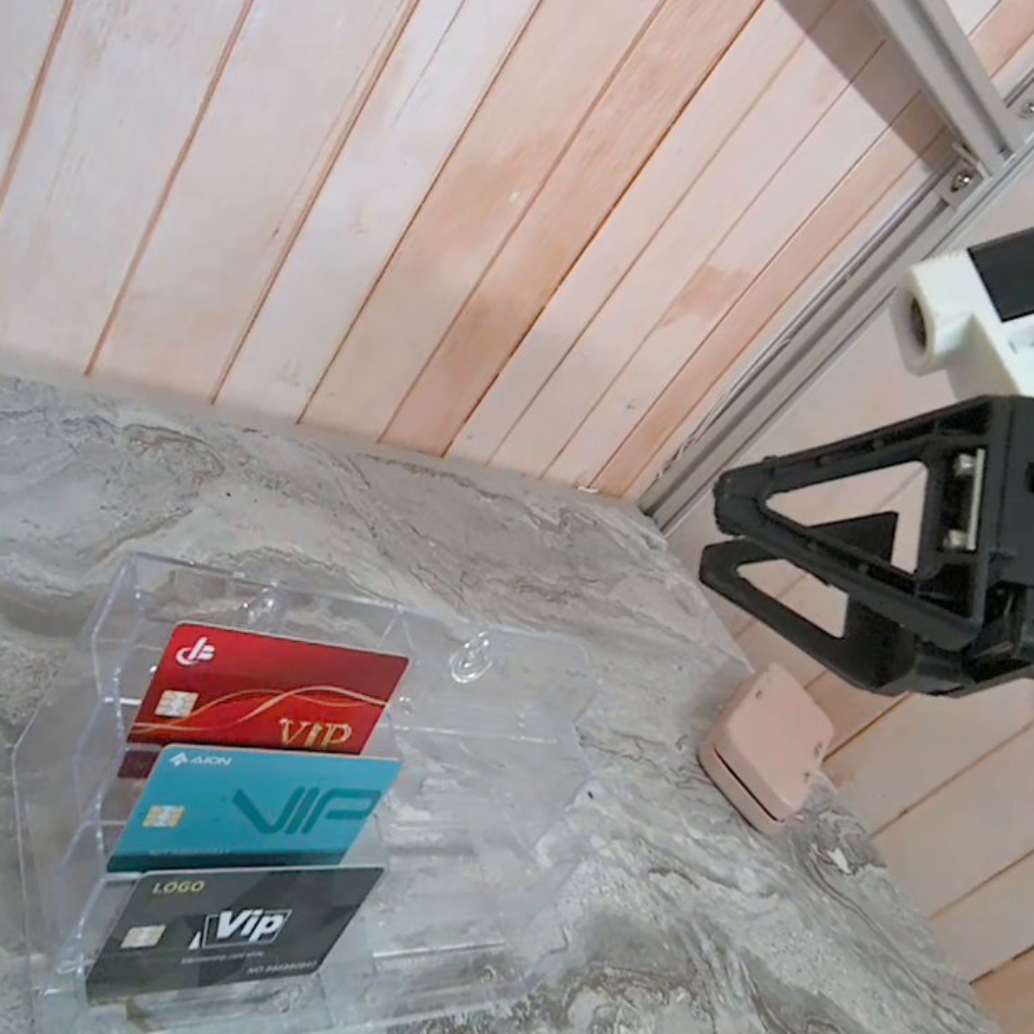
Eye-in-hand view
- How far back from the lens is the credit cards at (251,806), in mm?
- 286mm
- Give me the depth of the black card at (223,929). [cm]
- 28.4cm
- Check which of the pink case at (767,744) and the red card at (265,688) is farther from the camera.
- The pink case
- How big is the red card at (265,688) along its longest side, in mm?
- 80mm
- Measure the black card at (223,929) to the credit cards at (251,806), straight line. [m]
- 0.035m
